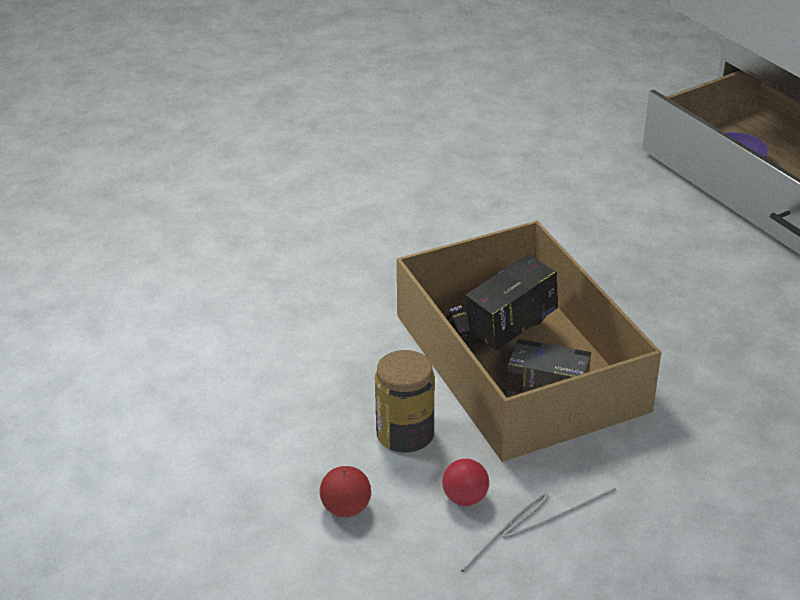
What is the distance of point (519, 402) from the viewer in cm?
188.1

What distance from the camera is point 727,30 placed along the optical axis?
91.37 inches

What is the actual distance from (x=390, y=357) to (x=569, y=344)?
0.367m

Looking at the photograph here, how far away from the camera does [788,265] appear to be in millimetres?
2318

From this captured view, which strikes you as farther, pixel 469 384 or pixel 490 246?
pixel 490 246

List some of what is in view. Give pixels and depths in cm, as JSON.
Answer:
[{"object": "ball", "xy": [465, 482], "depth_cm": 183.0}]

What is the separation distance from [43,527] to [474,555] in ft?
1.979

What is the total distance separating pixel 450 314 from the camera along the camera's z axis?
207.2 cm

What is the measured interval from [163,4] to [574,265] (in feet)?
4.944

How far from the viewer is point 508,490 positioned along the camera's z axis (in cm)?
189.5

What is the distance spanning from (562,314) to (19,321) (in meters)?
0.911

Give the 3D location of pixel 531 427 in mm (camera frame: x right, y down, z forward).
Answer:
(191, 186, 1924)

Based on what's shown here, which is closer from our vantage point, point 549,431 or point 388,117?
point 549,431

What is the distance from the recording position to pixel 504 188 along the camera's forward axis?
2.524 meters

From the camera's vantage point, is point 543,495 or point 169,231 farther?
point 169,231

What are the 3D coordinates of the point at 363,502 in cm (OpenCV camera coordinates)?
(-5.1, 28.0, 182.9)

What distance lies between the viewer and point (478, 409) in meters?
1.974

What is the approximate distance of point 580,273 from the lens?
211.5 centimetres
